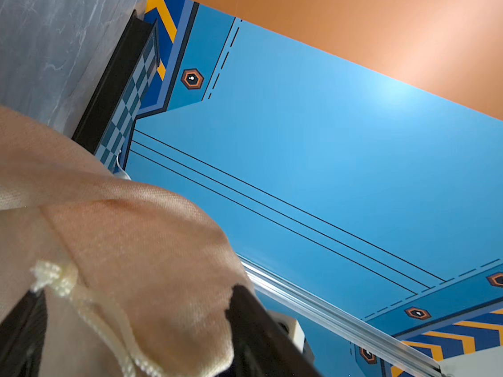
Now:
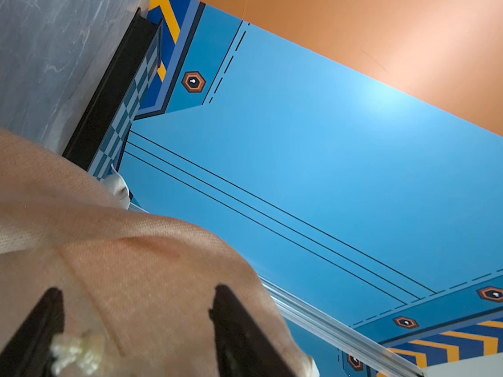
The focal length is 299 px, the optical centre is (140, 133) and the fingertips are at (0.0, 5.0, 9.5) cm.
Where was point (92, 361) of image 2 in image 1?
[66, 286]
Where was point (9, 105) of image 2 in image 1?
[13, 99]
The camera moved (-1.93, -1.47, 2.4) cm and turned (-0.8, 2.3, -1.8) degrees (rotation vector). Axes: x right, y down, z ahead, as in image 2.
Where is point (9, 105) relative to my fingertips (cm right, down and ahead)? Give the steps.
Same point in image 1: (13, 99)
Lens distortion: small
Corrected for the turn = (13, 99) rotated by (0.8, -2.3, 1.8) degrees = (0, 90)
Parallax in y = 90 - 105 = -15 px
Pixels from centre = 90 - 133 = -43 px
Depth = (focal length * move down - pixels from centre * move ahead) / parallax = (299 * (-1.47) - (-43) * 2.4) / (-15) = (-439.53 - (-103.2)) / (-15) = -336.33 / (-15) = 22.4 cm
Right of the camera = (x - centre x) * depth / focal length = (9 - 140) * 22.4 / 299 = -9.8 cm
Down from the camera = (y - centre y) * depth / focal length = (105 - 133) * 22.4 / 299 = -2.1 cm
Offset = (right, down, depth) - fingertips = (-9.8, -2.1, 22.4) - (0.0, 5.0, 9.5) = (-9.8, -7.1, 12.9) cm
Between the fingers? no
